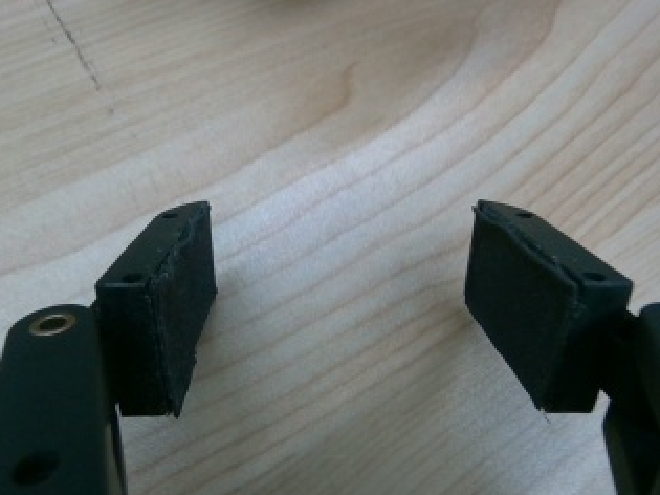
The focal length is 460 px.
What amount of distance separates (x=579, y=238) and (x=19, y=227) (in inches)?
5.57

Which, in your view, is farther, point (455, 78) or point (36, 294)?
point (455, 78)

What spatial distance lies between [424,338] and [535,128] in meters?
0.076

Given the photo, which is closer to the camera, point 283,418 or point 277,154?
point 283,418

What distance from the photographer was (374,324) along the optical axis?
0.348ft

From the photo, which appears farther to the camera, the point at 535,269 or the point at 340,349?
the point at 340,349

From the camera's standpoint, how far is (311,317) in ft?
0.345

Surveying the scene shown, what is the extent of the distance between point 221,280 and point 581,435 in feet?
0.286

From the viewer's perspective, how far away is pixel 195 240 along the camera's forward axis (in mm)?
82

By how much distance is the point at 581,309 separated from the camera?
67 millimetres

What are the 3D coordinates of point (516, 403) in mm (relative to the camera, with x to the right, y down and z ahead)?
(41, 35, 102)

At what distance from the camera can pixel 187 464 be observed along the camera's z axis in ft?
0.292

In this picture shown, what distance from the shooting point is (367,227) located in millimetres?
117

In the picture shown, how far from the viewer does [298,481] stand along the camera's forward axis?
0.297ft

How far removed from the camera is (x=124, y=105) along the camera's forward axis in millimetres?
125

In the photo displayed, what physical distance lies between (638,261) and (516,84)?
0.064 metres

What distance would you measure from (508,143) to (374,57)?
5.0cm

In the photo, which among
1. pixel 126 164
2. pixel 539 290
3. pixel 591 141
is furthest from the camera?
pixel 591 141

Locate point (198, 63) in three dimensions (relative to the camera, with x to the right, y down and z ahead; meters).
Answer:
(-0.040, -0.056, 0.136)

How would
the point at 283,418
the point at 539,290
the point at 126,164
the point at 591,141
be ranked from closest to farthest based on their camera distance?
1. the point at 539,290
2. the point at 283,418
3. the point at 126,164
4. the point at 591,141

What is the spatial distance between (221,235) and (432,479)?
0.072m

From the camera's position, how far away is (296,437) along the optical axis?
9.4cm

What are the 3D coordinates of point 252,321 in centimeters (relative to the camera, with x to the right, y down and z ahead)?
(-1.8, 1.7, 10.3)
